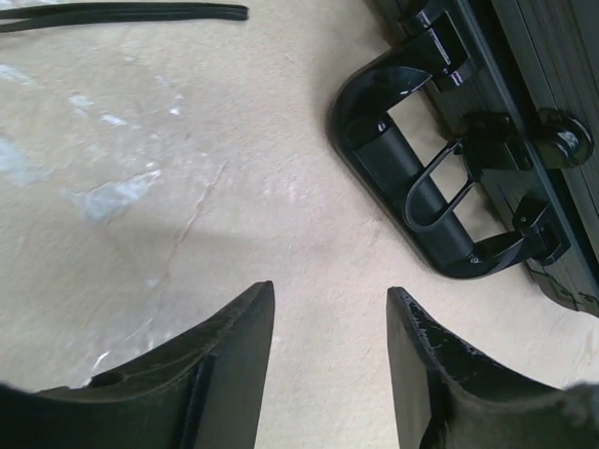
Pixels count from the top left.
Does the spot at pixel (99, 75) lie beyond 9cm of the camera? Yes
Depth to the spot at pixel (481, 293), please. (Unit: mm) 276mm.
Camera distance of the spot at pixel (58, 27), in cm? Looks like 14.8cm.
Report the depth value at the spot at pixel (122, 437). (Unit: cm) Its depth is about 5.1cm.
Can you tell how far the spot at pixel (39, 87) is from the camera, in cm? It's 14.8cm away.
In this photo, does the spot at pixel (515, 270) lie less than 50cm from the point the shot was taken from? Yes
